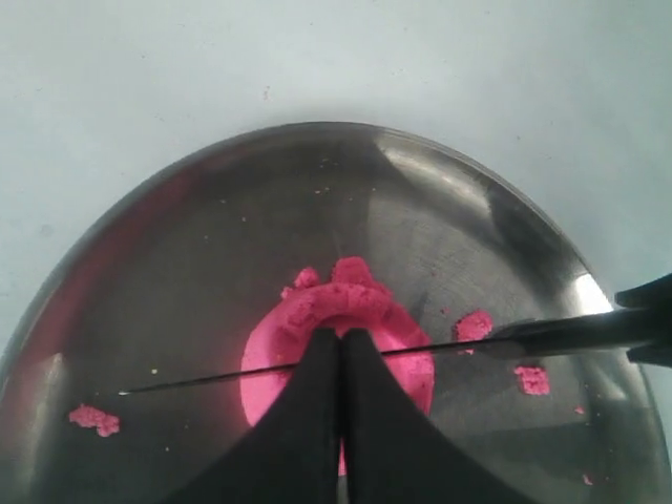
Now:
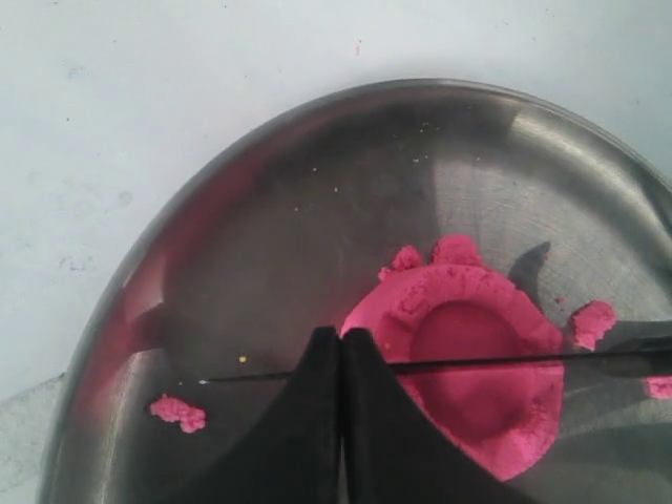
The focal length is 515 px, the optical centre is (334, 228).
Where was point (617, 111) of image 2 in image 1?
[499, 146]
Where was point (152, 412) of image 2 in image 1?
[71, 419]
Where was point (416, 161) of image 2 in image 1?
[317, 192]
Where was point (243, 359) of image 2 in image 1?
[154, 371]
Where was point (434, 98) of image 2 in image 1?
[332, 138]
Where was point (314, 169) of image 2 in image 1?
[224, 201]
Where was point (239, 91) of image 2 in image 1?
[156, 134]
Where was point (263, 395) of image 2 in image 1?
[173, 401]
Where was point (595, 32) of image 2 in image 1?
[481, 77]
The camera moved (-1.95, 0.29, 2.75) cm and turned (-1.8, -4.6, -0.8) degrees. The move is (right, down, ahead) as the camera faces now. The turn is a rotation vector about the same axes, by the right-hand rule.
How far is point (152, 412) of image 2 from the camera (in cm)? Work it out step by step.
Match in image 1: (71, 419)
Lens distortion: small
Corrected for the turn = (71, 419) rotated by (1.8, 4.6, 0.8) degrees = (121, 391)
Parallax in x = 121 - 152 = -31 px
Pixels from centre = 121 - 334 = -213 px
Depth = (focal length * move right - pixels from centre * move ahead) / parallax = (515 * (-1.95) - (-213) * 2.75) / (-31) = (-1004.25 - (-585.75)) / (-31) = -418.5 / (-31) = 13.5 cm
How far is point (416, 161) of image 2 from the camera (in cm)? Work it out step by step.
Match in image 1: (317, 192)
Lens distortion: small
Corrected for the turn = (317, 192) rotated by (1.8, 4.6, 0.8) degrees = (359, 176)
Parallax in x = 359 - 416 = -57 px
Pixels from centre = 359 - 334 = 25 px
Depth = (focal length * move right - pixels from centre * move ahead) / parallax = (515 * (-1.95) - 25 * 2.75) / (-57) = (-1004.25 - 68.75) / (-57) = -1073 / (-57) = 18.8 cm
